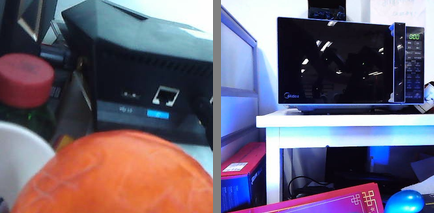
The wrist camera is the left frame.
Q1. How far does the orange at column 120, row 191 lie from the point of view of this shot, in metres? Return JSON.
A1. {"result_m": 0.079}

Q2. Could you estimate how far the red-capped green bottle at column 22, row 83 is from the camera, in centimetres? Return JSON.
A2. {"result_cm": 15.3}

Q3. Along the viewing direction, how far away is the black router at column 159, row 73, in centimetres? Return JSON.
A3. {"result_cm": 18.0}

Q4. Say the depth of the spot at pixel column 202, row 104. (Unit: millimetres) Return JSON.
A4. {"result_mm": 192}

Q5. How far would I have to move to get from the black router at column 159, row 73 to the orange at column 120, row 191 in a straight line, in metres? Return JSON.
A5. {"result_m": 0.113}

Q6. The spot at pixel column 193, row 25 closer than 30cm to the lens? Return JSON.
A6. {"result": false}

